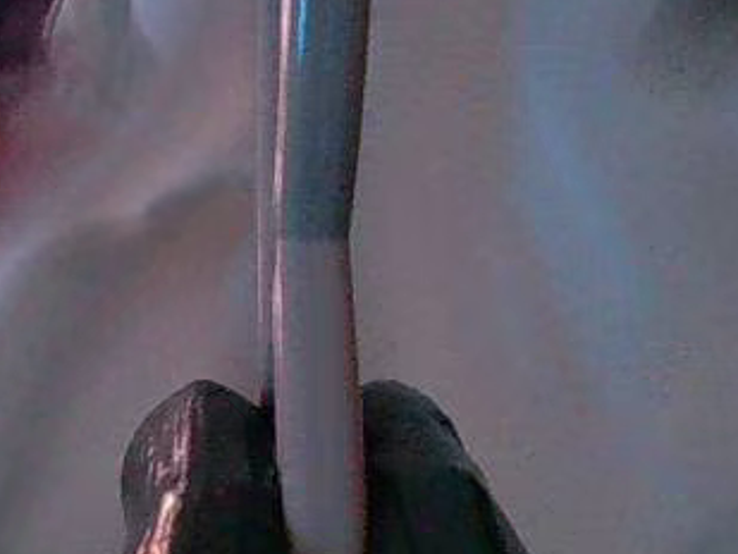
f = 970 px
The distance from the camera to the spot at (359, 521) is 7.3 cm.
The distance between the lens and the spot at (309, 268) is 8.2 cm.
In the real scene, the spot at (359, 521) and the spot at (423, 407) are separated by 1.6 cm, point to point.
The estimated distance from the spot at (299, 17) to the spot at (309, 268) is 2.2 cm.
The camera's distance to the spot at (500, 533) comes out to 7.0 cm.
